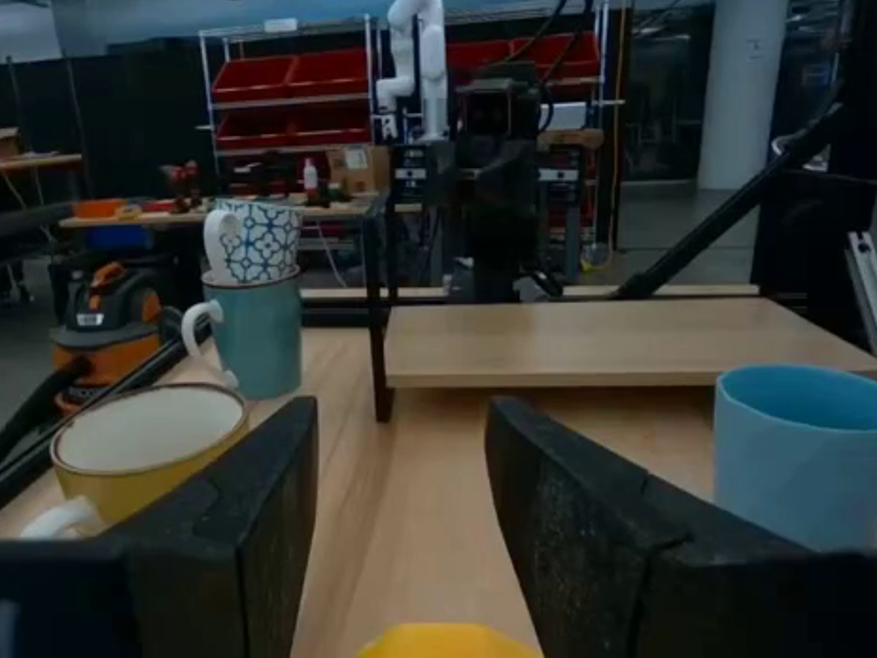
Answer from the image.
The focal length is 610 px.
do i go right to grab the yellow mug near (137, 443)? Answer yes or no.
No.
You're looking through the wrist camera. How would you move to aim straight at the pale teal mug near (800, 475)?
The move is 215 mm right and 123 mm down.
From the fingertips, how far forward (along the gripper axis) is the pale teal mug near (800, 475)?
169 mm ahead.
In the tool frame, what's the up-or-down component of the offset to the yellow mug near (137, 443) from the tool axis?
Approximately 96 mm down.
